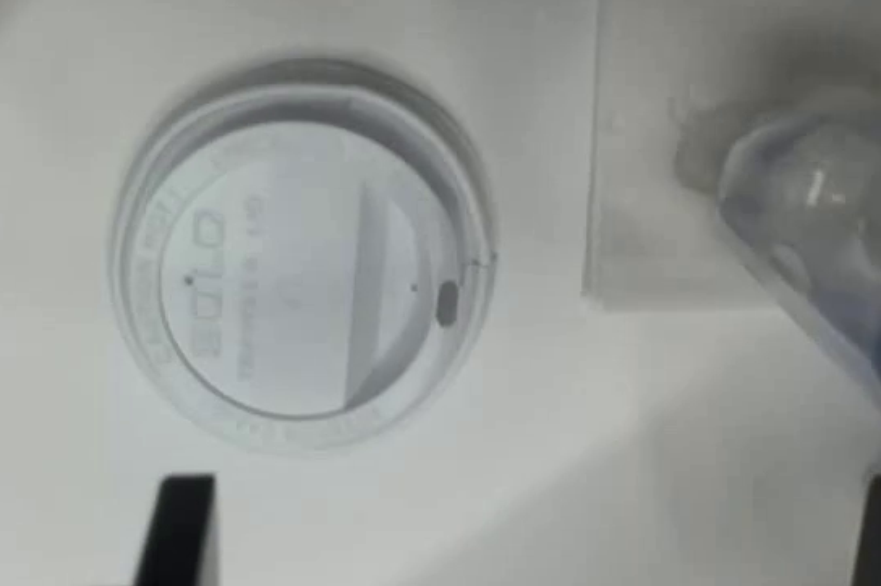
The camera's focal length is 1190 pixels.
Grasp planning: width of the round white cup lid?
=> 8.9 cm.
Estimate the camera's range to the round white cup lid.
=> 26.9 cm.
